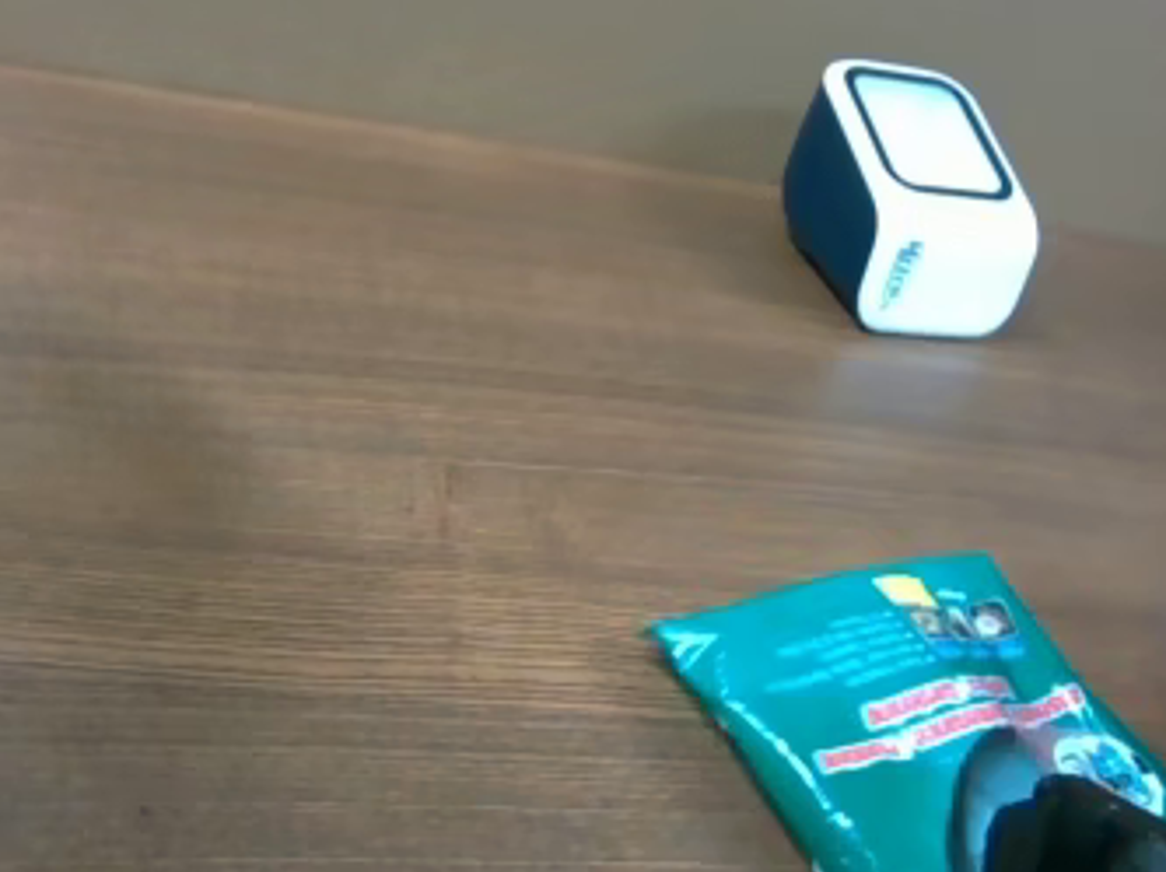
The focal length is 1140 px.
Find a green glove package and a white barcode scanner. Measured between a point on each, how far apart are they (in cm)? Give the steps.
Green glove package: at (884, 681), depth ≈ 32.4 cm
White barcode scanner: at (901, 187), depth ≈ 51.1 cm
Difference in the image plane ≈ 19.7 cm
Depth difference = 51.1 - 32.4 = 18.7 cm
Straight-line distance = √(difference in the image plane² + depth difference²) = √(19.7² + 18.7²) = 27.2 cm
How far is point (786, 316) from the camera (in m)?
0.53
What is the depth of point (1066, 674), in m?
0.34
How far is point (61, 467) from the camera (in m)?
0.35
